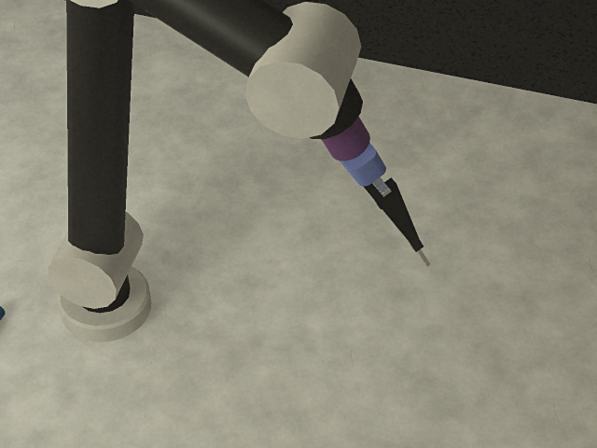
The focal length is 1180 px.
1. Camera distance of the spot at x=143, y=297? No need to be exact.
1.7 meters from the camera.
2. Determine the distance from the spot at x=585, y=113 to the spot at x=333, y=404. No need to be exact.
They're about 0.8 meters apart.
3. What's the distance from my viewpoint to the spot at x=585, y=113? No need to be exact.
The depth is 2.0 meters.
4. Distance of the spot at x=186, y=297 from camera < 3.3 meters?
yes
5. Who's farther from the camera here, the spot at x=105, y=112 or the spot at x=59, y=76?
The spot at x=59, y=76 is the farther one.
6. Estimate the distance that separates the spot at x=143, y=297 and the spot at x=59, y=76. No need to be exact.
It's about 0.6 meters.
